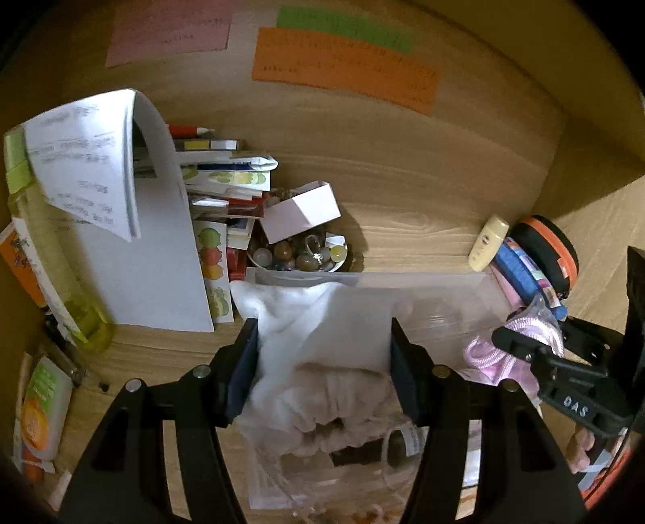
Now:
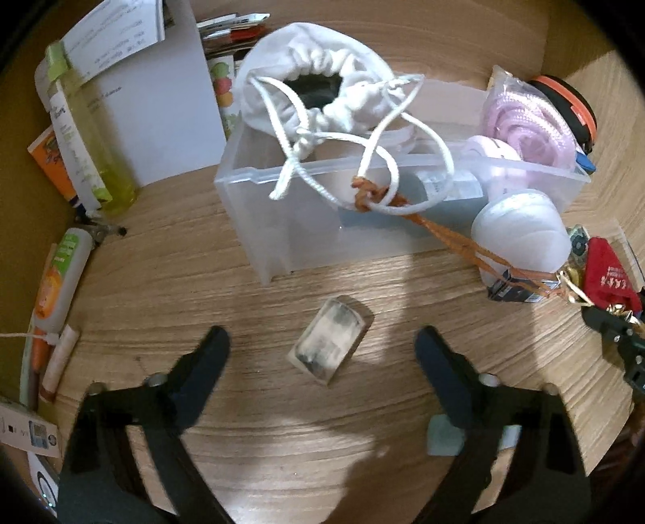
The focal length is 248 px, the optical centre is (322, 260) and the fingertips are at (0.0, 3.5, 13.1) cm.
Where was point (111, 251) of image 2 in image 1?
[95, 403]
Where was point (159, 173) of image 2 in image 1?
[136, 320]
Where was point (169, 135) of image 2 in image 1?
[148, 294]
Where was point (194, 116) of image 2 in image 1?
[177, 287]
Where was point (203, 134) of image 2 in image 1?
[185, 305]
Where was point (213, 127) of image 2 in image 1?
[197, 301]
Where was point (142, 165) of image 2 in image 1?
[118, 307]
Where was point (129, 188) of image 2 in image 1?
[105, 328]
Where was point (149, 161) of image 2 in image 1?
[126, 307]
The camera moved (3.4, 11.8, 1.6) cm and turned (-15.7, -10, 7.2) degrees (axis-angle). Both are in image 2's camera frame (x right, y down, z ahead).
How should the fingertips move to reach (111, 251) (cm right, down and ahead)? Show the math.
In image 1: (95, 403)
Lens distortion: too large to triangulate
Depth by eye ~ 16.7 cm
Right of the camera ~ -19.5 cm
Down from the camera ~ -0.8 cm
From the fingertips = (right, down, depth) - fingertips = (-19.5, -0.8, 16.7) - (0.0, 3.5, 13.1) = (-19.5, -4.3, 3.6) cm
Between the fingers? no
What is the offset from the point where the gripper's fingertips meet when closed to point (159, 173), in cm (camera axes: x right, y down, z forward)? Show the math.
In image 1: (136, 320)
Lens distortion: too large to triangulate
Depth by eye ~ 21.8 cm
Right of the camera ~ -18.0 cm
Down from the camera ~ -9.6 cm
From the fingertips = (right, down, depth) - fingertips = (-18.0, -9.6, 21.8) - (0.0, 3.5, 13.1) = (-18.0, -13.1, 8.7) cm
Between the fingers? no
